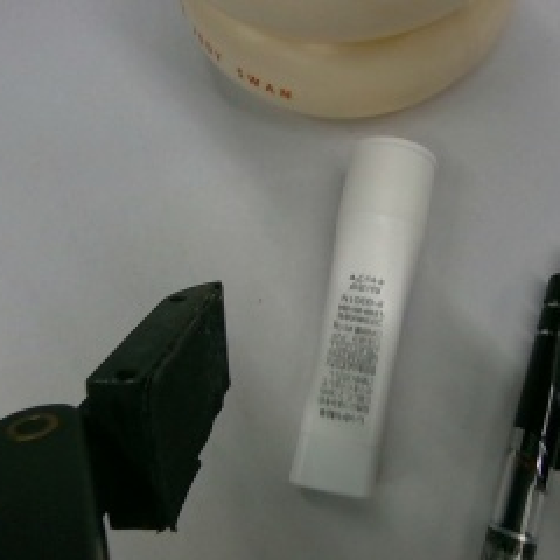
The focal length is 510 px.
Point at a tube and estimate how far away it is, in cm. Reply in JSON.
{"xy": [367, 316], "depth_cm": 12.3}
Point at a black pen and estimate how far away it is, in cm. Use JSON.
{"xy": [540, 395], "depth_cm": 12.8}
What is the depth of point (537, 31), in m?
0.165
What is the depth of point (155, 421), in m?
0.066
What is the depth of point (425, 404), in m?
0.137
